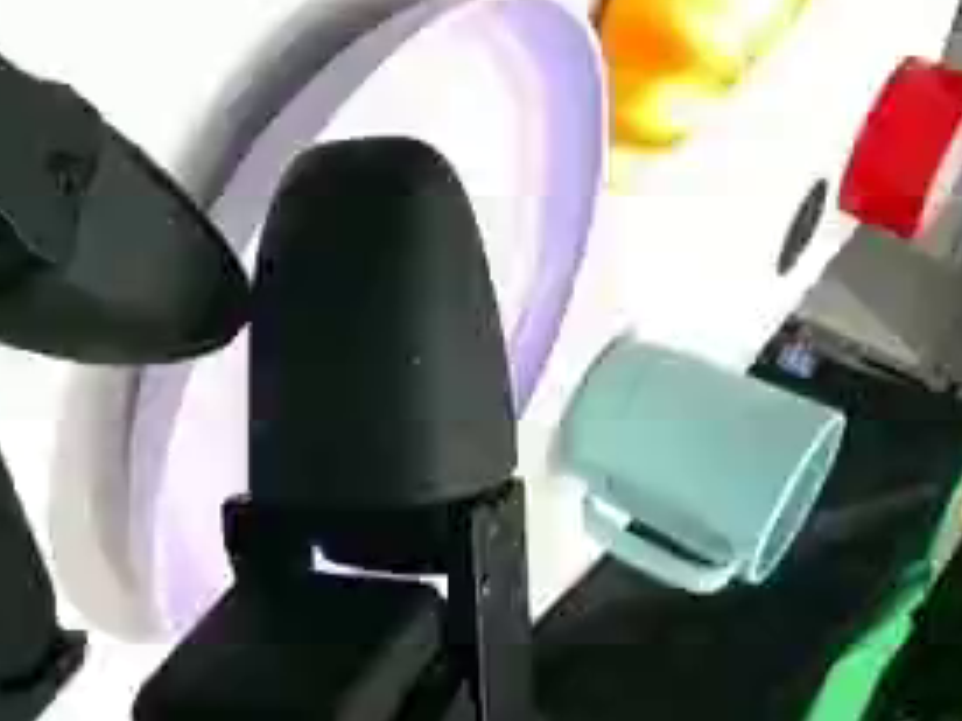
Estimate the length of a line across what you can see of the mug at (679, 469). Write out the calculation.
Real size ~ 11.2 cm
Opposite edges: (562, 423), (806, 519)
Size in pixels = sqrt((806 - 562)**2 + (519 - 423)**2) = 262 px
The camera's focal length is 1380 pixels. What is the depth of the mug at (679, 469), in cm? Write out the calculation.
Depth = focal length * real size / size in pixels = 1380 * 11.2 / 262 = 59.0 cm
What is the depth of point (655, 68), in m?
0.415
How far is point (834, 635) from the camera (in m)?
1.076
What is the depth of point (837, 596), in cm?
109.4
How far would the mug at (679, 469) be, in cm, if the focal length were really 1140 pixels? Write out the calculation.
Depth = focal length * real size / size in pixels = 1140 * 11.2 / 262 = 48.7 cm
